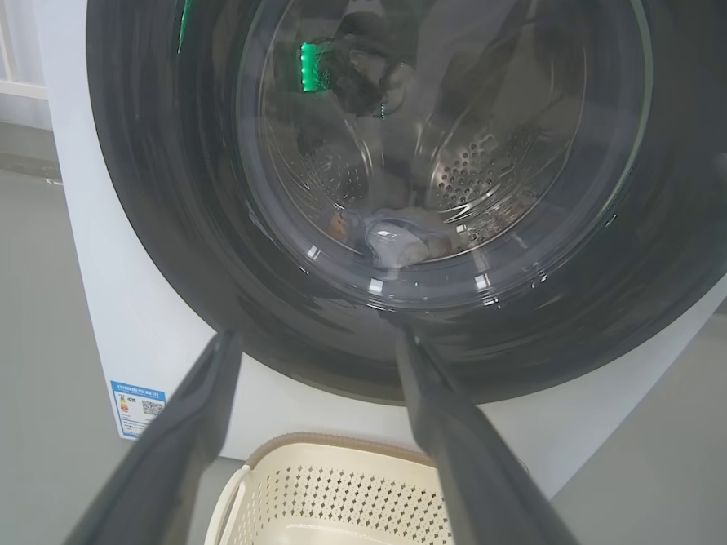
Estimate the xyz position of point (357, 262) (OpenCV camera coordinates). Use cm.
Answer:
(-0.6, -1.0, 41.1)

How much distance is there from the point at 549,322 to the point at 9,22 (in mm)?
1328

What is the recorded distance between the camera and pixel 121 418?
53.6 cm

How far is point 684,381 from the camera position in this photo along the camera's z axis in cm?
98.2

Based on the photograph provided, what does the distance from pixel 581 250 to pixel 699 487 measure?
0.67m

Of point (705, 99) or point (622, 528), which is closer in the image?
point (705, 99)

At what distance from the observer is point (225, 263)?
36.8cm

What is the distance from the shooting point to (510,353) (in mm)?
375

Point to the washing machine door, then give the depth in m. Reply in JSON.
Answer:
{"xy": [158, 187], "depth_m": 0.327}

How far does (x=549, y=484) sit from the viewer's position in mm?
518

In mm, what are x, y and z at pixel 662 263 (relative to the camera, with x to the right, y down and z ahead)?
(234, -6, 322)

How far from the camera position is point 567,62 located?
30.3 centimetres

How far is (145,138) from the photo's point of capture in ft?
0.98

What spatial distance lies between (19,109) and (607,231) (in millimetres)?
1397

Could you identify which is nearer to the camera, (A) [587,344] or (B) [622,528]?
(A) [587,344]

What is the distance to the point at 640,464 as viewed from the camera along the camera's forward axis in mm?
711

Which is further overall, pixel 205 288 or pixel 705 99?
pixel 205 288

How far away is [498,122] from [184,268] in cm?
30.7
